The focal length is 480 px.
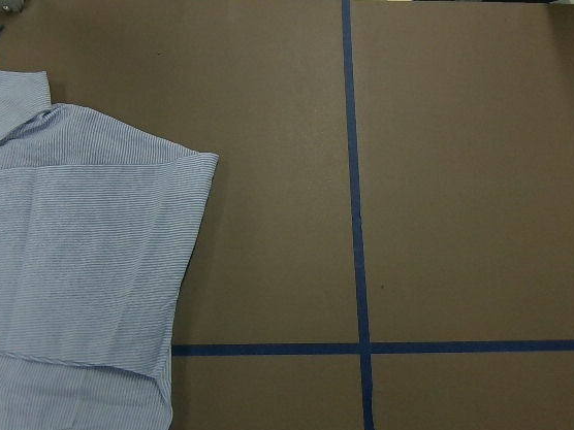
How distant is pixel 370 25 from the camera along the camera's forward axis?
1.828 ft

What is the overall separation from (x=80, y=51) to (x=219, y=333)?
1.142ft

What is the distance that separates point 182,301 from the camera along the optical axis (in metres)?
0.452

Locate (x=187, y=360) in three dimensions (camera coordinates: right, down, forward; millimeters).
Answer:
(-91, 133, 436)

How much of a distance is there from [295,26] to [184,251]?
0.959 ft

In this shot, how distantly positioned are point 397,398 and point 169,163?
0.317 m

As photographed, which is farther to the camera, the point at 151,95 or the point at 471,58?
the point at 471,58

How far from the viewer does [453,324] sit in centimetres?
46.1

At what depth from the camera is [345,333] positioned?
45.2cm

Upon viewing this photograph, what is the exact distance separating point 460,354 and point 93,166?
40.5 cm

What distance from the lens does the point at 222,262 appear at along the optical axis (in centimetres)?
46.5

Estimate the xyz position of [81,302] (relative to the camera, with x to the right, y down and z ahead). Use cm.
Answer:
(-19.1, 8.2, 44.1)

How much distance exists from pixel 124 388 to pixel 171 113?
0.277 meters

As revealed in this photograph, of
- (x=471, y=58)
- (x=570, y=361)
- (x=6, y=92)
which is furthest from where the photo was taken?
(x=471, y=58)

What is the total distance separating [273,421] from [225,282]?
131 mm

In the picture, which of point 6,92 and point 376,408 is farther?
point 6,92

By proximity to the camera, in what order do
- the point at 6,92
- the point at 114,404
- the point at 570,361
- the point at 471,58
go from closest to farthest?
the point at 114,404 < the point at 570,361 < the point at 6,92 < the point at 471,58

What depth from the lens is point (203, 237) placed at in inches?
18.57

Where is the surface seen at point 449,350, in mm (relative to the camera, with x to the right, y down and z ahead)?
(152, 126, 453)

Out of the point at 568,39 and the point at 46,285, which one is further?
the point at 568,39

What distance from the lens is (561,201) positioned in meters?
0.505

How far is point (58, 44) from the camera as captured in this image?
1.722ft

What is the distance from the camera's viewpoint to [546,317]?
1.535ft
